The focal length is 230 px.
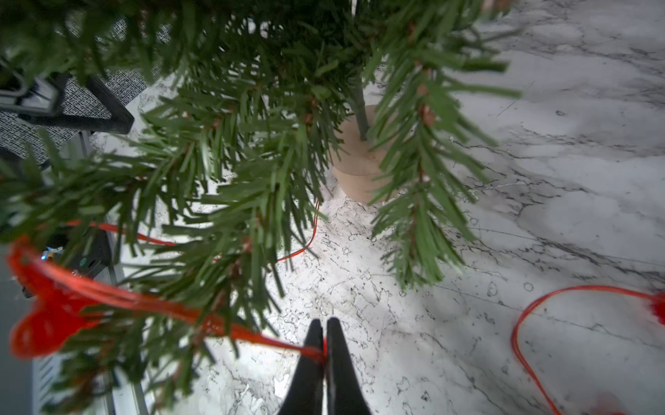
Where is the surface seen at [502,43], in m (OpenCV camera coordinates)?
(0.202, -0.183, 0.281)

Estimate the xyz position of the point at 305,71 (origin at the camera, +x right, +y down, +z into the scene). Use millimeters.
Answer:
(-11, -51, 93)

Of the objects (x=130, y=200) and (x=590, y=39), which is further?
(x=590, y=39)

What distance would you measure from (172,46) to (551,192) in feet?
0.858

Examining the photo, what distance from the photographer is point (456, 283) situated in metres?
0.186

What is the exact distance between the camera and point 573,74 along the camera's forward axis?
0.236 metres

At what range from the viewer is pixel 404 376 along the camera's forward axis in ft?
0.555

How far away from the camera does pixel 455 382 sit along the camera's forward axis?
16.0cm

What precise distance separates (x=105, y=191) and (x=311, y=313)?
0.168 metres

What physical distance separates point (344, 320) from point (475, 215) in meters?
0.138

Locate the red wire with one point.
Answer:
(248, 336)

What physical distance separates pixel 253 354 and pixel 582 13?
47.7 centimetres

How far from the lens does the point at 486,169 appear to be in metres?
0.218

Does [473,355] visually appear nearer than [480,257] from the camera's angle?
Yes

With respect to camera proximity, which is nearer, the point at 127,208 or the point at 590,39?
the point at 127,208

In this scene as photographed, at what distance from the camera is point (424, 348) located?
0.568 ft

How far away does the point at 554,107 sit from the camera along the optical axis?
226mm

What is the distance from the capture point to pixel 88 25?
0.058 m
